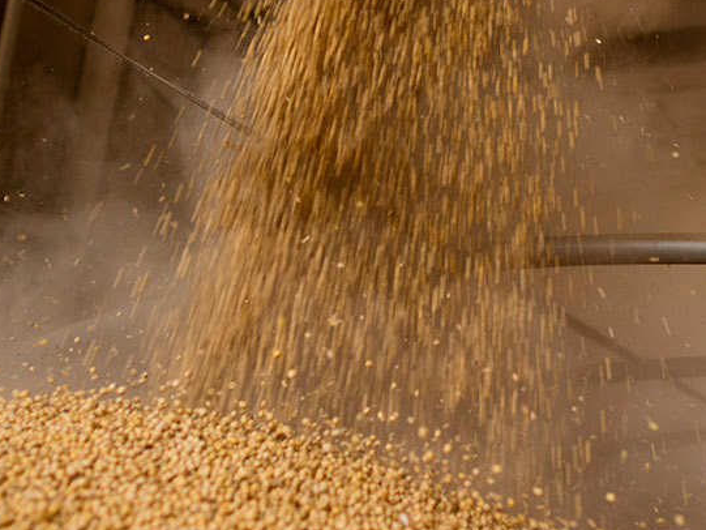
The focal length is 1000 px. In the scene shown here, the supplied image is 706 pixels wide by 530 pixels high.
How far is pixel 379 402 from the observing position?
68.6 inches

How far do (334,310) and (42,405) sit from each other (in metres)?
0.48

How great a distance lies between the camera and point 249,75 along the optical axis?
73.1 inches

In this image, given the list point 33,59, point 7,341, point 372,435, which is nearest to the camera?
point 372,435

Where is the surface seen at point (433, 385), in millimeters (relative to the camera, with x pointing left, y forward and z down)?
(-155, 1893, 217)

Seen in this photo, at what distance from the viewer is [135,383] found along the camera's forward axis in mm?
1572

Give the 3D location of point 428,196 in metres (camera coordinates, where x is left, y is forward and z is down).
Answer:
(-0.14, 1.77, -0.12)

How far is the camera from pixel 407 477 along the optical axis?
1372mm

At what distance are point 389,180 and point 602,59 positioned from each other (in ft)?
8.56

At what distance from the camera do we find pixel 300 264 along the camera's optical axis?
5.51ft

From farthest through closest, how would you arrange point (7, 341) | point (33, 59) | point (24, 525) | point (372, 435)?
point (33, 59), point (7, 341), point (372, 435), point (24, 525)

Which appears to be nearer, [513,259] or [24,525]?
[24,525]

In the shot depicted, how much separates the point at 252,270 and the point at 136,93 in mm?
2592

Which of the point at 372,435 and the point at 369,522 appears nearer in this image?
the point at 369,522

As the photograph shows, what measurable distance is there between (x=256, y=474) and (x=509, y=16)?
0.89 metres

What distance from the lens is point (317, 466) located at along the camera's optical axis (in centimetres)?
132

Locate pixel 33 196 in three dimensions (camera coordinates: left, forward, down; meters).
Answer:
(1.10, 3.78, -0.26)

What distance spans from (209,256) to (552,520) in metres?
0.70

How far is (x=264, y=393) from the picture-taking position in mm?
1595

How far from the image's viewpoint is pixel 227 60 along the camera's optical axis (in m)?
4.53

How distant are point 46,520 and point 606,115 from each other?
369 cm

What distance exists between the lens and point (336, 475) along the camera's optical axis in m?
1.31

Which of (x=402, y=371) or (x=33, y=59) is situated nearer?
(x=402, y=371)
